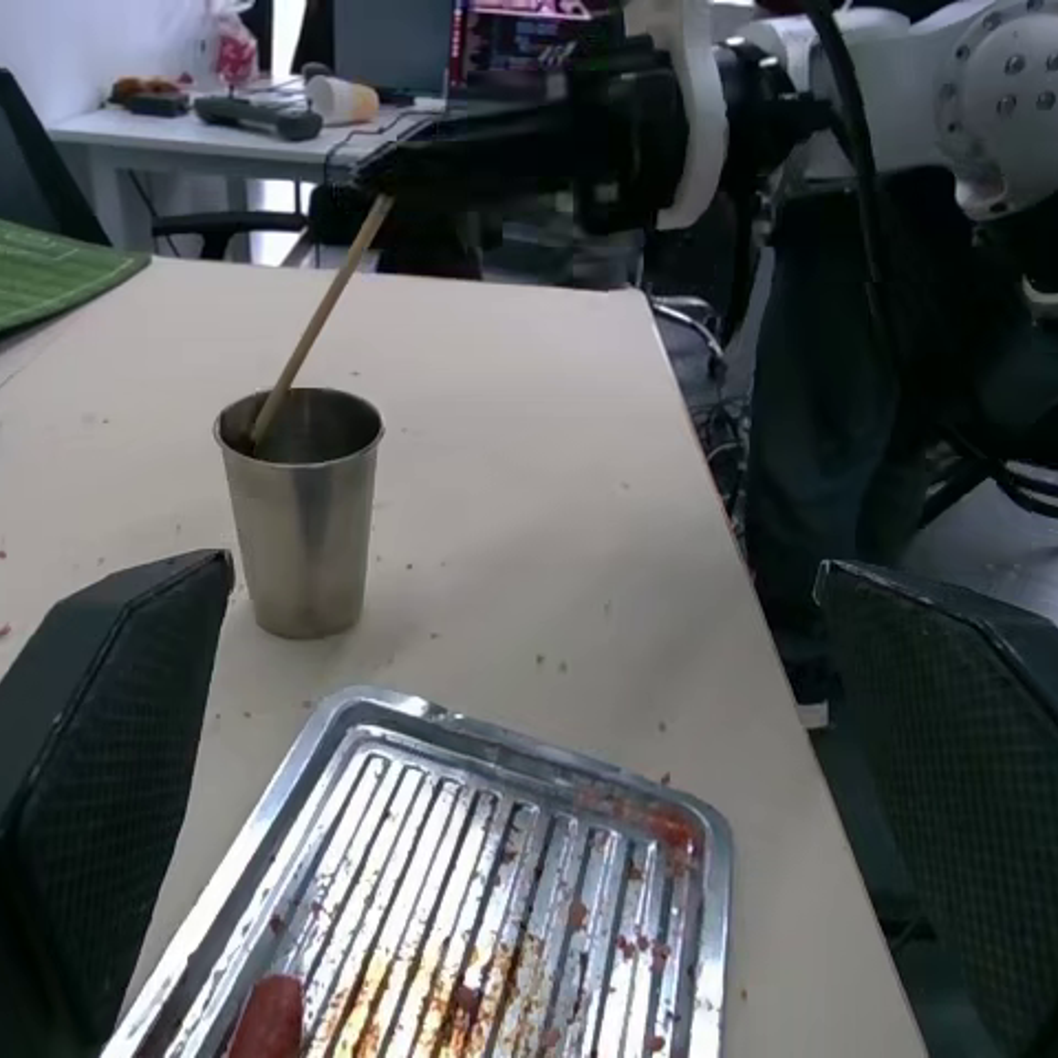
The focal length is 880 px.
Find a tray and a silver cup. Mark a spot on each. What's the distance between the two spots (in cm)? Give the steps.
Tray: pixel (470, 887), depth ≈ 24.4 cm
Silver cup: pixel (303, 497), depth ≈ 30.2 cm
Difference in the image plane ≈ 12.6 cm
Depth difference = 30.2 - 24.4 = 5.8 cm
Total distance = √(difference in the image plane² + depth difference²) = √(12.6² + 5.8²) = 13.9 cm
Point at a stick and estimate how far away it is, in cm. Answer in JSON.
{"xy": [274, 402], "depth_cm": 32.7}
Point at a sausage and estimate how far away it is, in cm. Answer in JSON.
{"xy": [258, 1026], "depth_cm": 20.4}
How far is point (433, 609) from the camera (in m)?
0.36
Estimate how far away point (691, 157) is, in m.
0.27
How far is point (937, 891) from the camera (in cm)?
7.6
